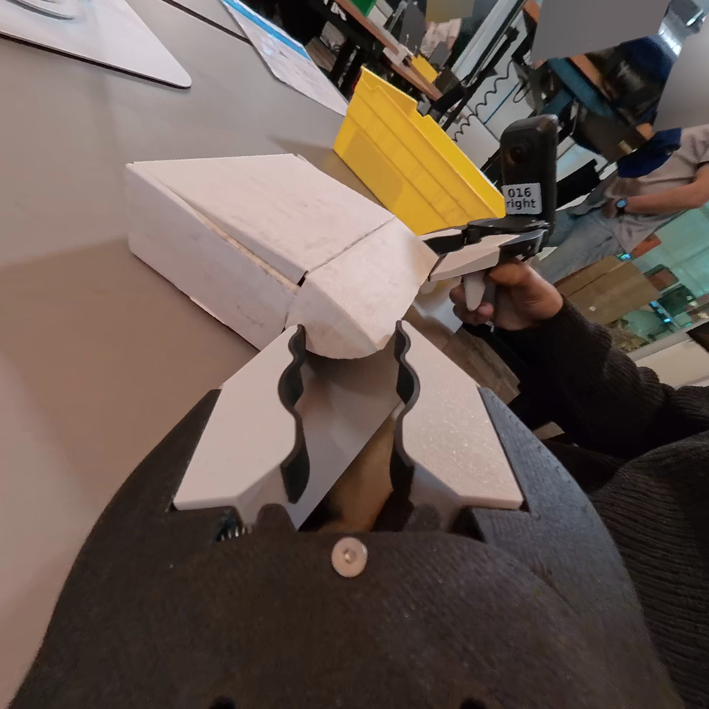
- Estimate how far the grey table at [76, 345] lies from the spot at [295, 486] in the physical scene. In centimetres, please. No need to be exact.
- Approximately 13 cm.
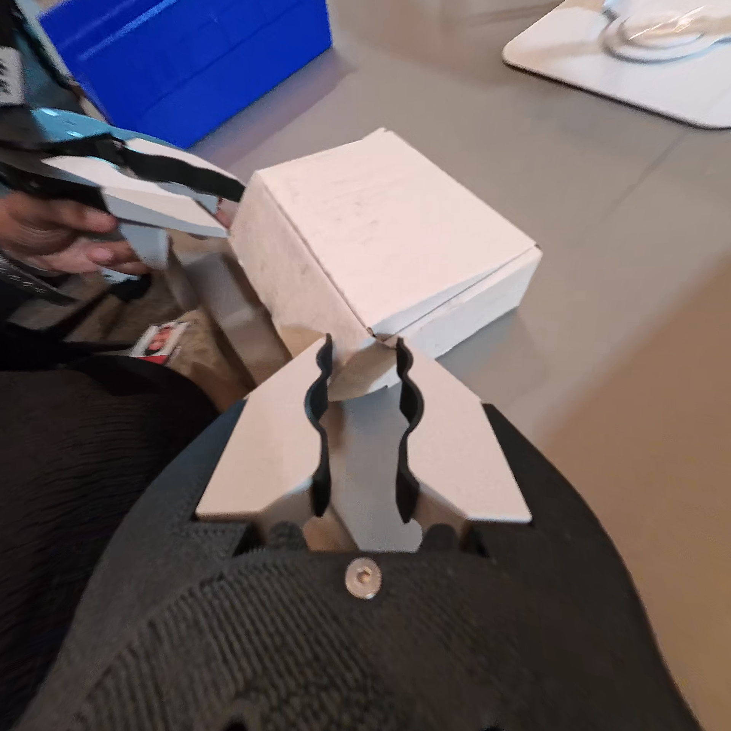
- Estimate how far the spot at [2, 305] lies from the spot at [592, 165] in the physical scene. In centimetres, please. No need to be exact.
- Approximately 49 cm.
